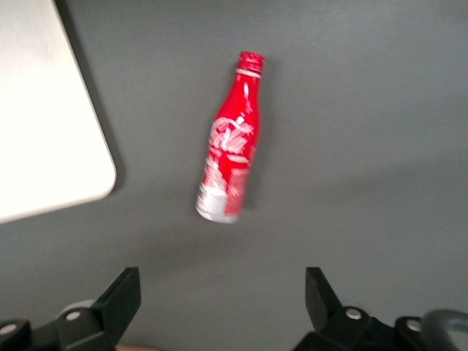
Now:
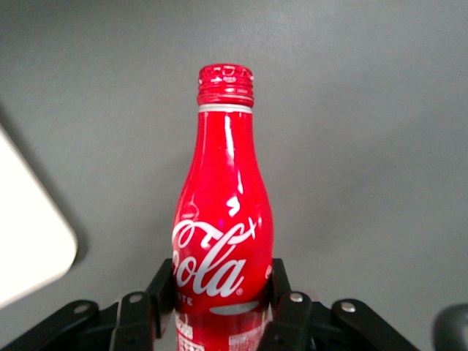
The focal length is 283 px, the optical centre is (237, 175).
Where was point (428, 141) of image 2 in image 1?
[450, 161]
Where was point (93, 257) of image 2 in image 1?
[128, 191]
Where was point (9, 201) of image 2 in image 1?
[72, 127]
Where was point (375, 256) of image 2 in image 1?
[371, 253]
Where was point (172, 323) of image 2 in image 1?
[180, 264]
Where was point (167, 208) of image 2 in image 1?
[199, 164]
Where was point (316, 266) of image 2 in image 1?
[316, 248]
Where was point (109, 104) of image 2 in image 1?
[171, 62]
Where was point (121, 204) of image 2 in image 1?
[161, 152]
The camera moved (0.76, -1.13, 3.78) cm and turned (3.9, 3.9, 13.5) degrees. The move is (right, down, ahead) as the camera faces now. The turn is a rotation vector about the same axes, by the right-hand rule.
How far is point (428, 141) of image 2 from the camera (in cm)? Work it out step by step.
Match in image 1: (450, 161)
Lens distortion: small
Corrected for the turn = (450, 161) rotated by (-3.9, -3.9, -13.5) degrees = (414, 136)
Shift in x = 414 - 428 = -14 px
Pixels from centre = 414 - 237 = 177 px
Depth = (focal length * move right - pixels from centre * move ahead) / shift = (283 * 0.76 - 177 * 3.78) / (-14) = (215.08 - 669.06) / (-14) = -453.98 / (-14) = 32.4 cm
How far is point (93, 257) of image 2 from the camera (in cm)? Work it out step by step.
Match in image 1: (128, 191)
Lens distortion: small
Corrected for the turn = (128, 191) rotated by (-3.9, -3.9, -13.5) degrees = (114, 239)
Shift in x = 114 - 93 = 21 px
Pixels from centre = 114 - 237 = -123 px
Depth = (focal length * move right - pixels from centre * move ahead) / shift = (283 * 0.76 - (-123) * 3.78) / 21 = (215.08 - (-464.94)) / 21 = 680.02 / 21 = 32.4 cm
